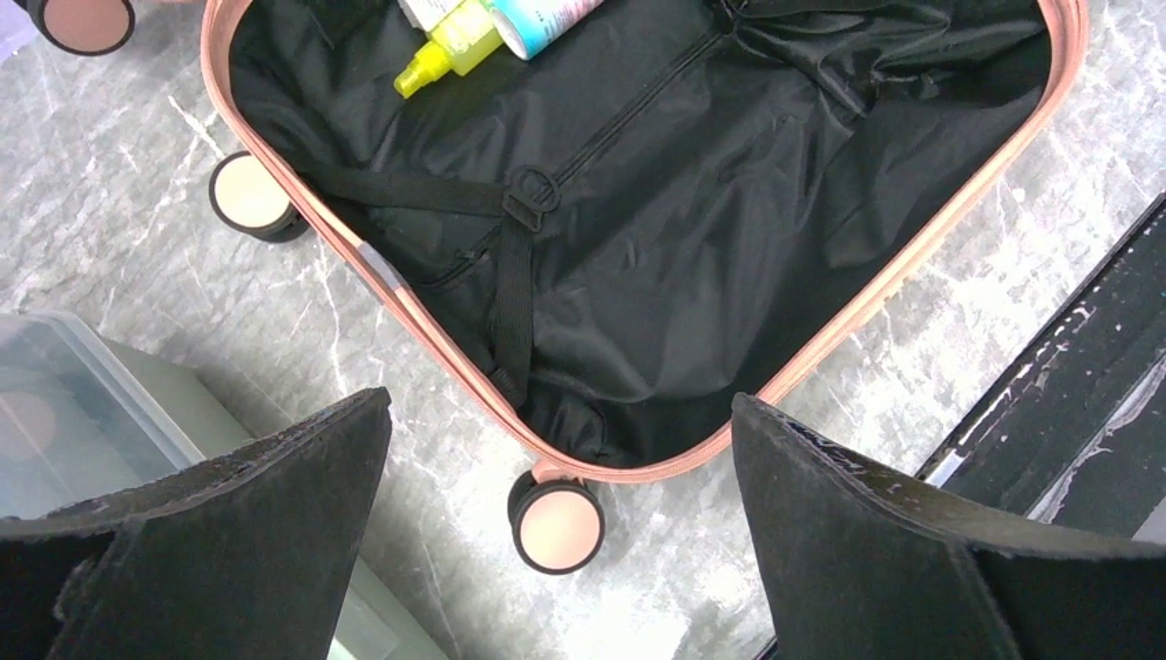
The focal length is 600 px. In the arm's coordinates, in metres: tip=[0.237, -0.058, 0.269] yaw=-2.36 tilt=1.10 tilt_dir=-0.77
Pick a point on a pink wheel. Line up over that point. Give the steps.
Pink wheel: at (556, 512)
Spot straight below the gripper: (578, 436)
Error right in the picture ≈ -0.013 m
Error up in the picture ≈ -0.042 m
Picture right, in the arm's axes = (cos(yaw), sin(yaw)) = (cos(-2.36), sin(-2.36)) = (-0.710, -0.704)
Picture up, in the arm's axes = (-sin(yaw), cos(yaw)) = (0.704, -0.710)
Move = error right × picture right + error up × picture up = -0.013 × (-0.710, -0.704) + (-0.042) × (0.704, -0.710) = (-0.020, 0.039) m
Target = tip + move = (0.237, -0.058) + (-0.020, 0.039) = (0.217, -0.019) m
Distance to move = √((-0.020)² + 0.039²) = 0.044 m
Lined up before moving (within 0.02 m)? 0.044 ≥ 0.02, so no
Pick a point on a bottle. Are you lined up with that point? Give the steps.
Bottle: at (464, 37)
Spot straight below the gripper: (578, 436)
Error right in the picture ≈ -0.087 m
Error up in the picture ≈ 0.282 m
Picture right, in the arm's axes = (cos(yaw), sin(yaw)) = (cos(-2.36), sin(-2.36)) = (-0.710, -0.704)
Picture up, in the arm's axes = (-sin(yaw), cos(yaw)) = (0.704, -0.710)
Move = error right × picture right + error up × picture up = -0.087 × (-0.710, -0.704) + 0.282 × (0.704, -0.710) = (0.260, -0.139) m
Target = tip + move = (0.237, -0.058) + (0.260, -0.139) = (0.497, -0.197) m
Distance to move = √(0.260² + (-0.139)²) = 0.295 m
Lined up (within 0.02 m)? 0.295 ≥ 0.02, so no
